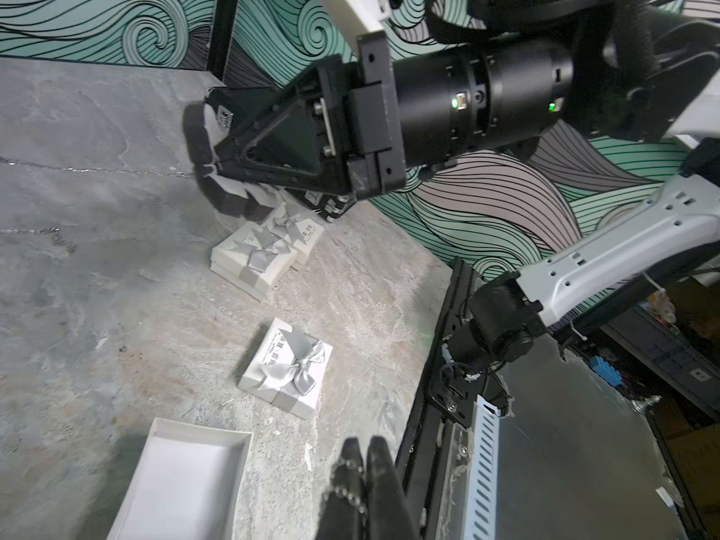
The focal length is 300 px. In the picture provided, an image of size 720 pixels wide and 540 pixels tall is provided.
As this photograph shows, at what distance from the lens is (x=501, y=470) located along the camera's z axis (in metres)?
0.372

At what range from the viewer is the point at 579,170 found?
0.564 meters

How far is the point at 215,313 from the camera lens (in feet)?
1.073

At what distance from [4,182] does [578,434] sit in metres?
0.818

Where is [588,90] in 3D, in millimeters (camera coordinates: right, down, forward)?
(132, -97, 176)

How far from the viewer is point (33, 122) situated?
14.55 inches

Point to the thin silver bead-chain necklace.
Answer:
[351, 495]

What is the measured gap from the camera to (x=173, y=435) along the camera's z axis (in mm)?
228

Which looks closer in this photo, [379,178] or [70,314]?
[379,178]

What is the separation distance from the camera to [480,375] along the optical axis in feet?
1.473

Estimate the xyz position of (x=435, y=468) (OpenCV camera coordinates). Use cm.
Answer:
(8.5, 20.8, 33.5)

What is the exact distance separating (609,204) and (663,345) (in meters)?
1.501

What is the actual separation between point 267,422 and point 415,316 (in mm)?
280

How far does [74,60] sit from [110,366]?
0.552m

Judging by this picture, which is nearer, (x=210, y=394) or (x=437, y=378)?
(x=210, y=394)

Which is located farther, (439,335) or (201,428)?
(439,335)

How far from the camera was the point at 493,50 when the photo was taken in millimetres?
166

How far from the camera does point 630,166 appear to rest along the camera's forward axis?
53.5 cm
